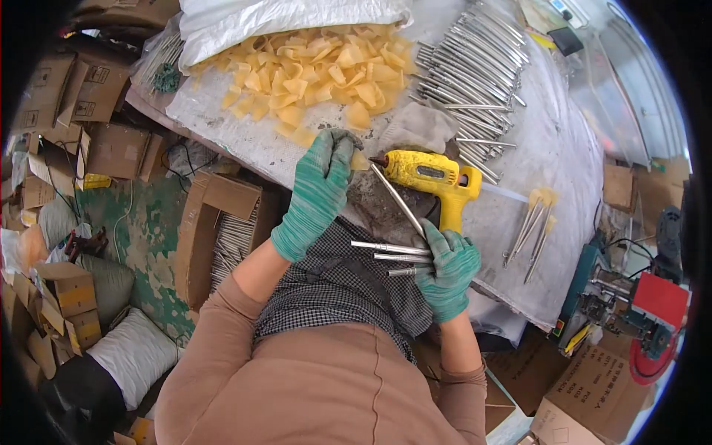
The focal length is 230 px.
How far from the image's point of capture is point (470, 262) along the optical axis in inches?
9.73

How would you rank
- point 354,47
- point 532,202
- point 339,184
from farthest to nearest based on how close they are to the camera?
point 532,202 > point 354,47 > point 339,184

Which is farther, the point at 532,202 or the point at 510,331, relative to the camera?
the point at 510,331

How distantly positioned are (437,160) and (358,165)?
0.107 m

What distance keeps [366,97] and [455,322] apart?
1.173ft

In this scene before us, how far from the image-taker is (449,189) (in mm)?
288

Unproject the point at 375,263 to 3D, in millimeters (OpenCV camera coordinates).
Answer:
(52, 61, 431)

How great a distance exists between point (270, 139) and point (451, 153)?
0.279 m

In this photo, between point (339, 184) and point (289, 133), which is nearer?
point (339, 184)

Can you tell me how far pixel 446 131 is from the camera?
26.9cm

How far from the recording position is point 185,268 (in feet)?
1.950

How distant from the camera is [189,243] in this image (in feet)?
1.911

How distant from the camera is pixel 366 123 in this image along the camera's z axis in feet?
1.054

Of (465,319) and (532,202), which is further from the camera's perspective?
(532,202)

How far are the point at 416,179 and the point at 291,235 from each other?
164 millimetres

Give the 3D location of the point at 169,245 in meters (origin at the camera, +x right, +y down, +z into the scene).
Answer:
(-0.899, 0.071, 0.897)

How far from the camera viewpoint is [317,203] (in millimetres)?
231

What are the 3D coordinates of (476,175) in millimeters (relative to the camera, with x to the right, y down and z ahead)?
(193, -84, 299)

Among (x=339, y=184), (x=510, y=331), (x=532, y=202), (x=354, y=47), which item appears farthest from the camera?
(x=510, y=331)

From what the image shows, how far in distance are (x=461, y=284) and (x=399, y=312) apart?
0.716 feet

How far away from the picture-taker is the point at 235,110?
1.027 feet

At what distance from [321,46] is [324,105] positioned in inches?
4.01

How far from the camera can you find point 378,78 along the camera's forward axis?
29.4 centimetres
